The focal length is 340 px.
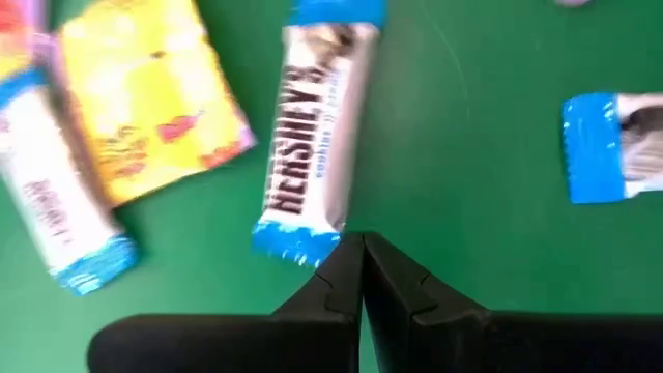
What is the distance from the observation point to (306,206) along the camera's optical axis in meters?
0.121

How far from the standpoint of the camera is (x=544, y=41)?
0.118 metres

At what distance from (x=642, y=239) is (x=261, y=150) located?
13.8 cm

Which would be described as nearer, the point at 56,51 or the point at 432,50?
the point at 432,50

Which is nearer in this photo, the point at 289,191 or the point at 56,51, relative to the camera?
the point at 289,191

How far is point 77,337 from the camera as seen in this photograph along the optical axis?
147mm

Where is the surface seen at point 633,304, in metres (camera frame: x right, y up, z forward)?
(0.099, -0.038, 0.110)

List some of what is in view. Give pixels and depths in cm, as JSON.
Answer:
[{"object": "white-and-blue bar", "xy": [309, 146], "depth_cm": 12.1}]

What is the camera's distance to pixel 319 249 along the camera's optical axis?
121 mm

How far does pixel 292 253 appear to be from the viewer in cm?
12.4

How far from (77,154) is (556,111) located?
0.190m

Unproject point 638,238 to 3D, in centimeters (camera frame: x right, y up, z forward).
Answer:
(10.1, -1.6, 11.0)

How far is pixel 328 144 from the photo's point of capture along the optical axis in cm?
12.0

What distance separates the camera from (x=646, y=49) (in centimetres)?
11.2

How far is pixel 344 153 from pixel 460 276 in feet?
0.198

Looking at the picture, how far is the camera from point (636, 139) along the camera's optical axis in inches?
4.05

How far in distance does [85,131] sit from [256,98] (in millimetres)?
79
